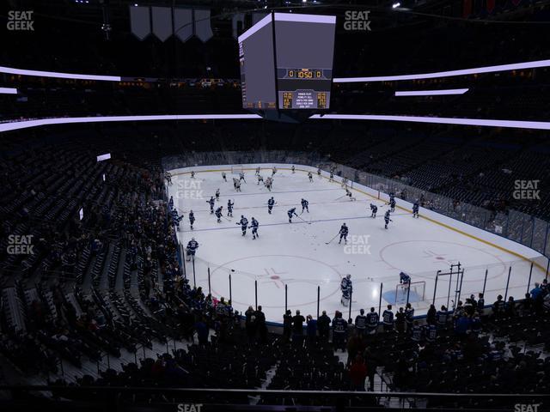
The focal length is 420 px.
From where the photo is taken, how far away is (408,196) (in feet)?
88.8

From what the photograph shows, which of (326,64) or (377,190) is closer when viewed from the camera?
(326,64)

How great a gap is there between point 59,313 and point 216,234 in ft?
39.0

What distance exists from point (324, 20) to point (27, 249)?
1483cm

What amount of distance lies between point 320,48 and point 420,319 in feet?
42.2

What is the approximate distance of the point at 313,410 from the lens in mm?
3049

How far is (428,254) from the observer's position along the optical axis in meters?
18.5

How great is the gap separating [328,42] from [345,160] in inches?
838

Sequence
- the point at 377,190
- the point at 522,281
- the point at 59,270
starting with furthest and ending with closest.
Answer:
the point at 377,190 > the point at 522,281 > the point at 59,270

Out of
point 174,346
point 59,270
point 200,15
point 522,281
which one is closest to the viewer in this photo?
point 174,346

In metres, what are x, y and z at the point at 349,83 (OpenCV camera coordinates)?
(8.97, -14.78, 50.97)

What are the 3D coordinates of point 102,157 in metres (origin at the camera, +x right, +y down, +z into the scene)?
(-13.05, -3.68, 32.00)

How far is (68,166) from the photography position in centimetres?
2519

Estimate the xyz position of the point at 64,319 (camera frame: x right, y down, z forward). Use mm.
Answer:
(-4804, 2603, 9656)

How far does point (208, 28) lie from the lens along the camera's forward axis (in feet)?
140

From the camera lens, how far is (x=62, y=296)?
10.1 m

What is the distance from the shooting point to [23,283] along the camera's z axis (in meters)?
11.5

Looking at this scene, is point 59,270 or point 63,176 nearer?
point 59,270

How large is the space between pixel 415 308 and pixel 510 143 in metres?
21.7

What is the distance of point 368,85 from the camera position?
165 feet

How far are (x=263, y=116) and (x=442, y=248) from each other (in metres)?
11.0

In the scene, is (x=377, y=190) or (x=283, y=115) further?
(x=377, y=190)

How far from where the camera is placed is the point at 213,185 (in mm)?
34969
